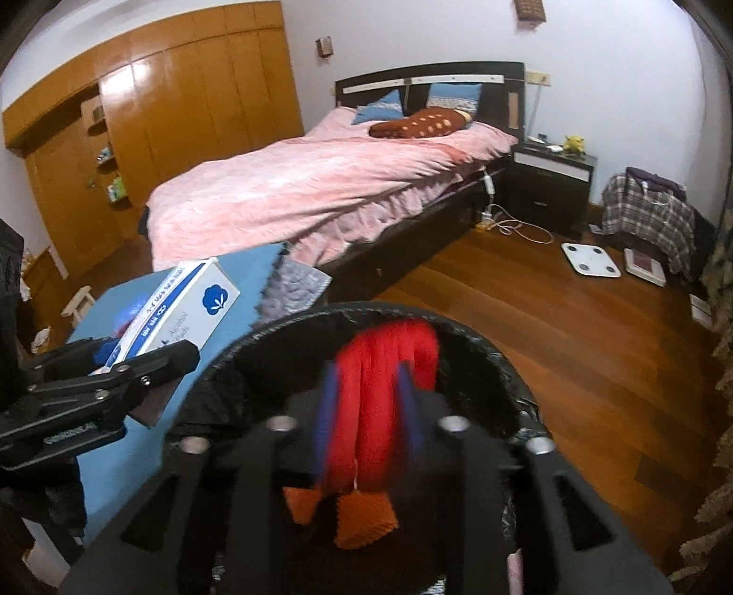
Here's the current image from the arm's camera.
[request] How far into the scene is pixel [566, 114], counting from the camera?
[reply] 1176 mm
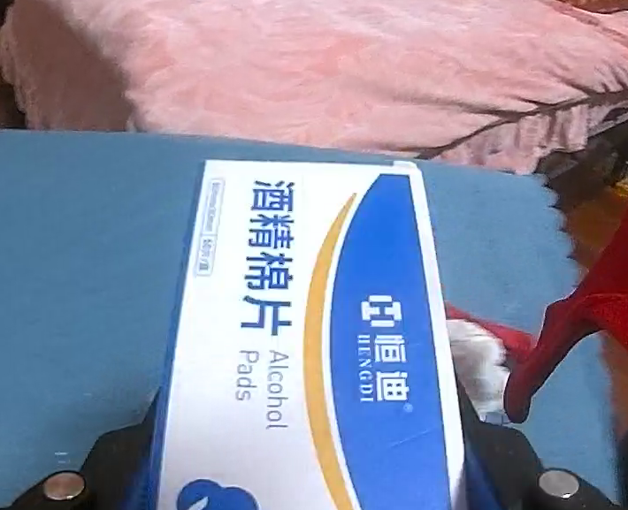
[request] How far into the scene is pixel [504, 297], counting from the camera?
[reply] 401 mm
